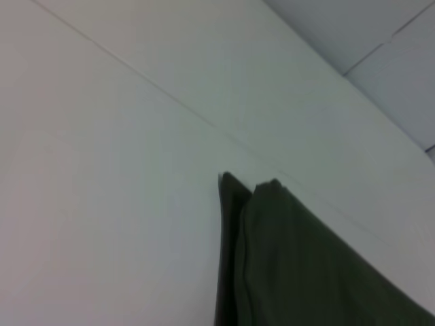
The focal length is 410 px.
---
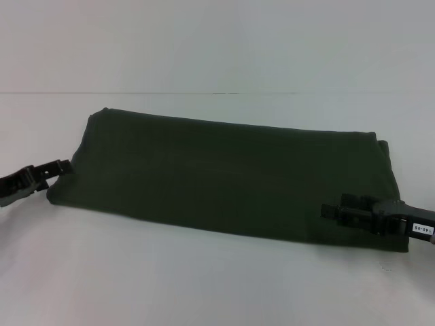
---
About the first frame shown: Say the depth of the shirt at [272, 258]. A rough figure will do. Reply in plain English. Estimated at 0.31 m.
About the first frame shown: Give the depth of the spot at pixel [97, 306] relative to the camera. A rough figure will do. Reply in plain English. The depth is 0.19 m.
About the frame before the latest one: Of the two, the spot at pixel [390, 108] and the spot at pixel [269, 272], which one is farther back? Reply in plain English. The spot at pixel [390, 108] is the more distant one.
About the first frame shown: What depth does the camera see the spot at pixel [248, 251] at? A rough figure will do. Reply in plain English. Estimated at 0.29 m.
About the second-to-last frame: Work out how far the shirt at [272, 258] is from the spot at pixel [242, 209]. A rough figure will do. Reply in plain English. approx 0.04 m
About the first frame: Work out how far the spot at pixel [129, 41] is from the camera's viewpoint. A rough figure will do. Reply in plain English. About 0.36 m.
